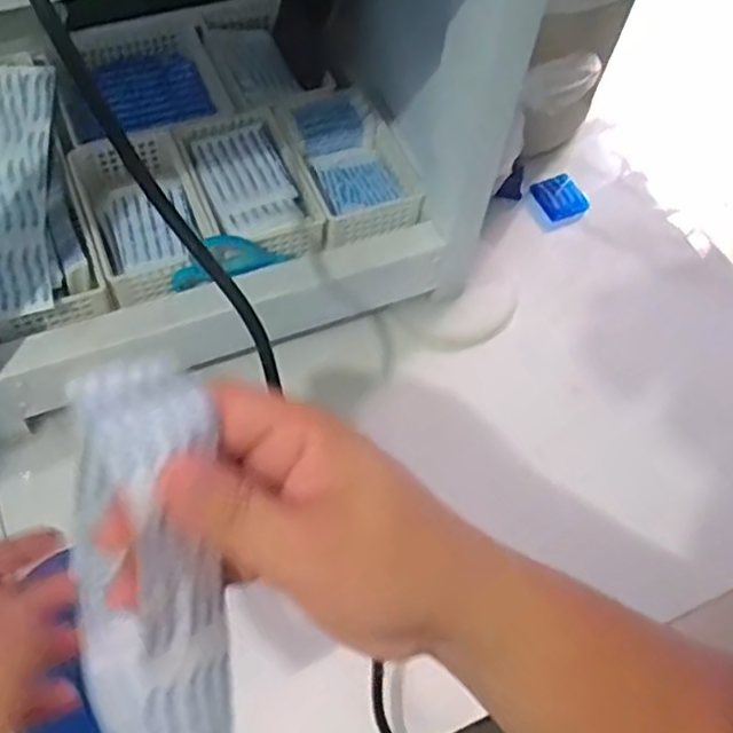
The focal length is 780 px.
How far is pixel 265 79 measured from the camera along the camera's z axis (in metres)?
0.604

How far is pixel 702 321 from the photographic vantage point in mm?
612

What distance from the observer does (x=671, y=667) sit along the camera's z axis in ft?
0.986

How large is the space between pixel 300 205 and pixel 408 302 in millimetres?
115

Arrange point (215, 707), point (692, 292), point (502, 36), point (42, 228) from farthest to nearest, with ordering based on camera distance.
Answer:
1. point (692, 292)
2. point (42, 228)
3. point (502, 36)
4. point (215, 707)

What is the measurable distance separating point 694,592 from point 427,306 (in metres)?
0.272

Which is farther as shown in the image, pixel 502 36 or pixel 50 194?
pixel 50 194

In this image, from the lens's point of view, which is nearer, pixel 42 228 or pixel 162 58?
pixel 42 228

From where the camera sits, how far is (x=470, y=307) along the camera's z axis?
0.600 meters

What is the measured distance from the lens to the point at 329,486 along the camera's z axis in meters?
0.273

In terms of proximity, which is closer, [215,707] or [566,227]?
[215,707]

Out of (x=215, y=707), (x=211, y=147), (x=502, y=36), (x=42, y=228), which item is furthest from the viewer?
(x=211, y=147)

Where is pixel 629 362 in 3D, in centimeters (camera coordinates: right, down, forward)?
(20.5, -0.3, 60.7)

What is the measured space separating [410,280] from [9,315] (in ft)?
0.881

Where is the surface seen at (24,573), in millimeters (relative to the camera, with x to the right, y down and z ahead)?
(-156, 94, 354)

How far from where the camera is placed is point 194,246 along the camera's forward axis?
0.316m

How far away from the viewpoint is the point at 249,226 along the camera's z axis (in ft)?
1.734

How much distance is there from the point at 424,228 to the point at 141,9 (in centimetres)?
29.5

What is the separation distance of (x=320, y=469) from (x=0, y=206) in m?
0.352

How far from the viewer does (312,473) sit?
0.898 ft

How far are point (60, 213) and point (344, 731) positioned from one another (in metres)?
0.373

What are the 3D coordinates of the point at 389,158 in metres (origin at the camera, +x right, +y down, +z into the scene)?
(0.018, -0.157, 0.587)

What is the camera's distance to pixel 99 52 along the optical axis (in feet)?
2.045
